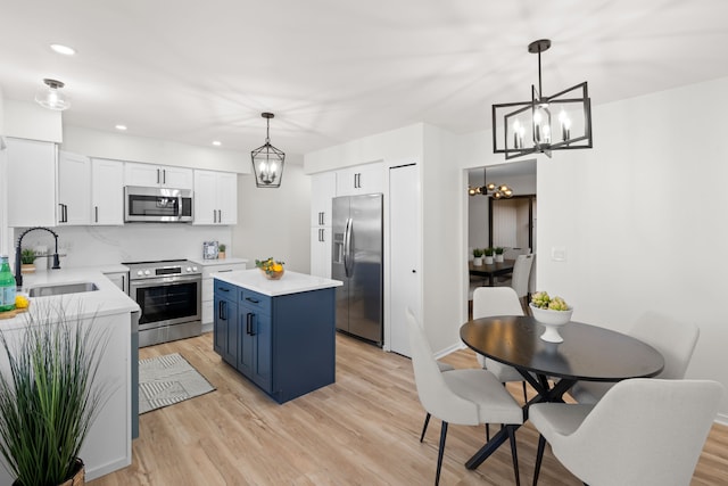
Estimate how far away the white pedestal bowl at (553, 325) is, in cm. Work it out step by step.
Edges: (531, 311), (572, 311)
True size ≈ 23.5 cm
Size in the image = 572 - 531 = 41 px
Focal length ≈ 370 px
Depth = focal length · true size / size in the image = 370 · 23.5 / 41 = 212.1 cm
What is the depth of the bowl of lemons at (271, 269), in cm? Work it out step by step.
Edges: (255, 264), (284, 264)
True size ≈ 25.4 cm
Size in the image = 284 - 255 = 29 px
Depth = focal length · true size / size in the image = 370 · 25.4 / 29 = 324.1 cm
